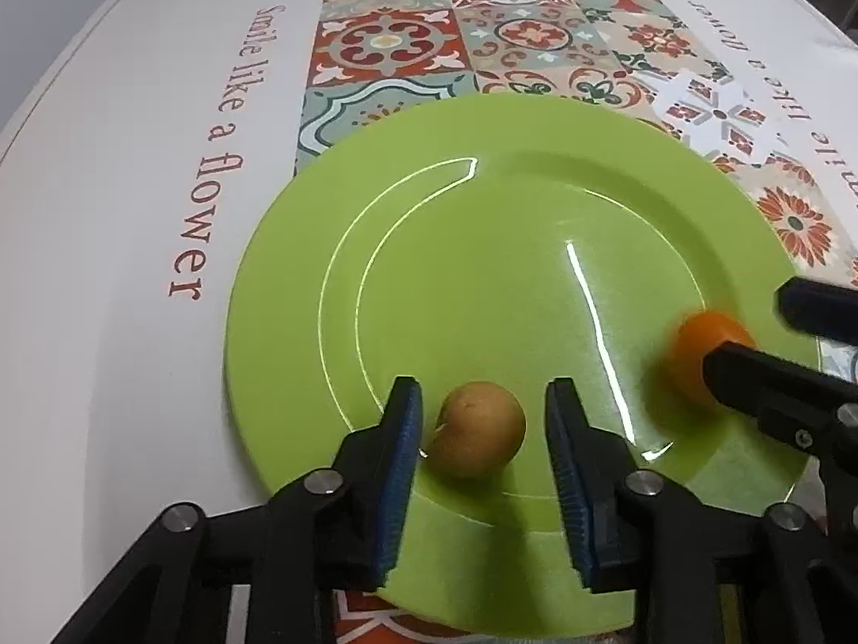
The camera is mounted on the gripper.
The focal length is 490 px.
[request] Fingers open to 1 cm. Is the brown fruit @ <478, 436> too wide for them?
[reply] Yes.
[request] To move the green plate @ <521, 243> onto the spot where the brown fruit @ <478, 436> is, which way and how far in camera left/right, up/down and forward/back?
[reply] 1.7 cm to the left, 5.6 cm down, 7.2 cm back.
